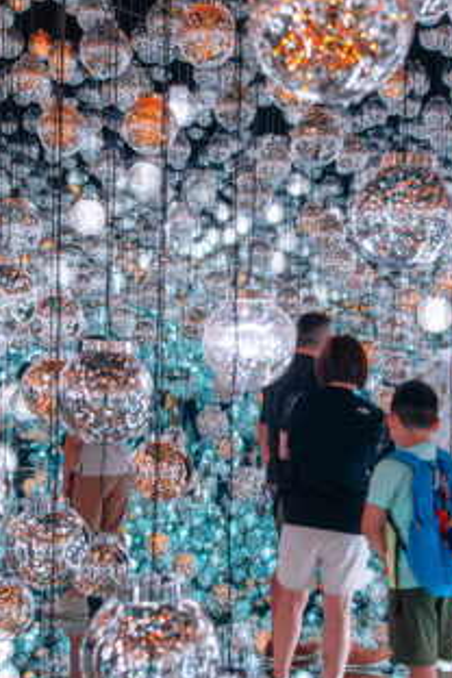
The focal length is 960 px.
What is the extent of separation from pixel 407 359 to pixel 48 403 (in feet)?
12.4

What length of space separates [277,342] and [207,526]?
5.51 metres

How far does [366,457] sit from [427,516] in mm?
504

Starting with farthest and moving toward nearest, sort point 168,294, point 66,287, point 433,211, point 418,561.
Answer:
point 168,294 > point 66,287 > point 418,561 > point 433,211

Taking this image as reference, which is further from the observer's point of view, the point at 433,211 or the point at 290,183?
the point at 290,183

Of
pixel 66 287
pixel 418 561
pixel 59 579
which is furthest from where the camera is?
pixel 66 287

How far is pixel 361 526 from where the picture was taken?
11.2 feet

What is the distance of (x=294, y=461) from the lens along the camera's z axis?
3608mm

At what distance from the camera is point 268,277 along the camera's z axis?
6.33 m

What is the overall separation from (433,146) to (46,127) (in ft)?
13.0

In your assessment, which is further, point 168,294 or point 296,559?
point 168,294

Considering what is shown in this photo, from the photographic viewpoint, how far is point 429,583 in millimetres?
3134

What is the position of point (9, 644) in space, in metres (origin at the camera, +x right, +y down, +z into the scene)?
(-1.09, 1.54, 4.81)

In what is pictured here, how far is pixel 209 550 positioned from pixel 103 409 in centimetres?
483

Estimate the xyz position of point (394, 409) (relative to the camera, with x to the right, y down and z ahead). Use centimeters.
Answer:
(59, 25, 333)

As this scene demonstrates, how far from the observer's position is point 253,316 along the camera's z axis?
2.35 metres

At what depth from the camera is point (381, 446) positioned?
400 centimetres

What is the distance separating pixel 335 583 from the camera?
354 cm

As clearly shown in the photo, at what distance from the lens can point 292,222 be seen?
8.94 m

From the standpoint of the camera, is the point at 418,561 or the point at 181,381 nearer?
the point at 418,561

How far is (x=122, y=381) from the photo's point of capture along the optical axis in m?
2.16

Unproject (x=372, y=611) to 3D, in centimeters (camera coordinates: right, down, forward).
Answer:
(79, 147, 509)

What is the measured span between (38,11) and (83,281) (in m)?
2.39
